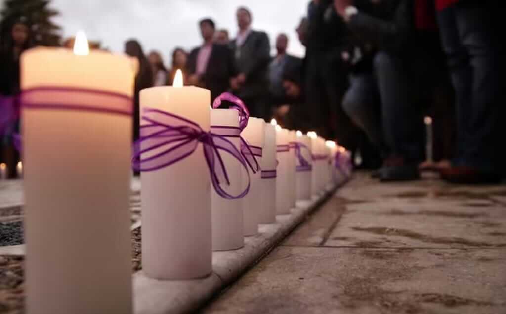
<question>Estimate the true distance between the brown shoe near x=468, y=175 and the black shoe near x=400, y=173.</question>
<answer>Roughly 1.6 ft in a straight line.</answer>
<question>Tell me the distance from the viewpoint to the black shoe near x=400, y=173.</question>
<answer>Looks like 13.5 ft.</answer>
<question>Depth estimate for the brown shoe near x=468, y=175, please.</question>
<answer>Looks like 12.1 ft.</answer>
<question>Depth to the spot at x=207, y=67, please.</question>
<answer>That's 17.7 ft.</answer>
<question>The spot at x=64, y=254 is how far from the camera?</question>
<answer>The camera is 6.2 ft from the spot at x=64, y=254.</answer>
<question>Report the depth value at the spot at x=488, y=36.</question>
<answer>Depth: 11.6 ft.</answer>
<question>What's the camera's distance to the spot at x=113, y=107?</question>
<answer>6.3 ft or so.</answer>
